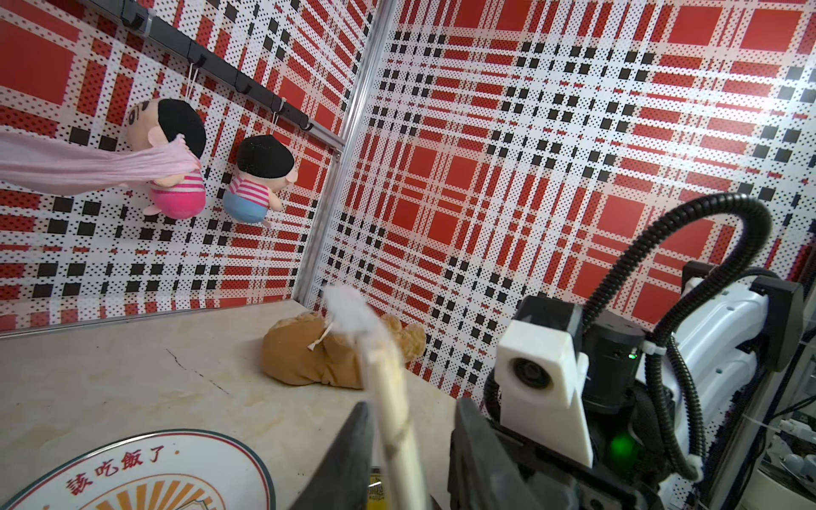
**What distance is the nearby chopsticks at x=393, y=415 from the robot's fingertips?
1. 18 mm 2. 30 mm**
2. 30 mm

